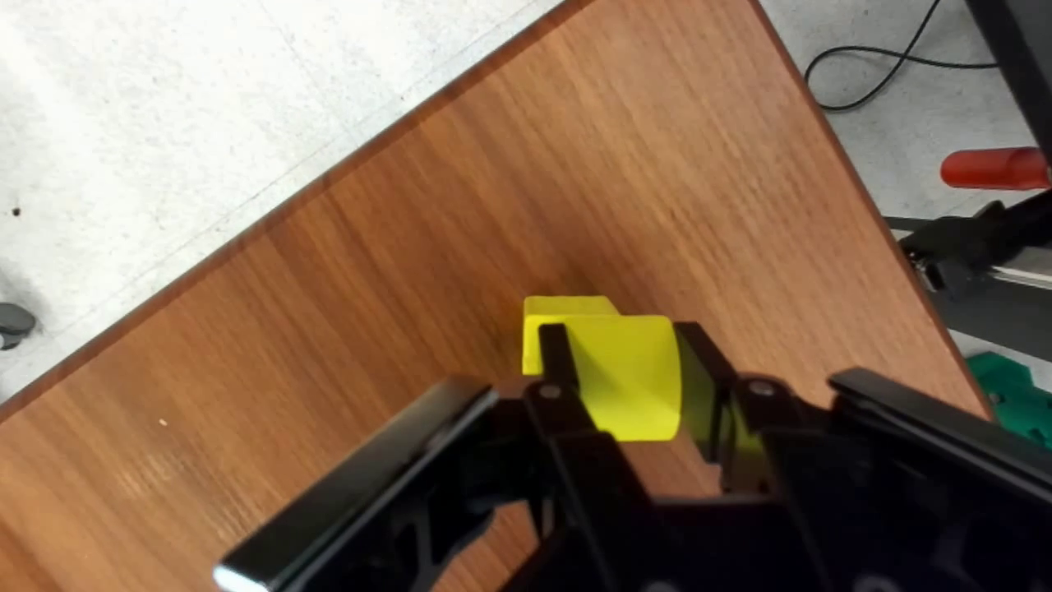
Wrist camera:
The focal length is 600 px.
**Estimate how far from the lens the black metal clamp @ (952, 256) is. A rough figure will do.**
about 25cm

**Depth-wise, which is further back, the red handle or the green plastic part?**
the green plastic part

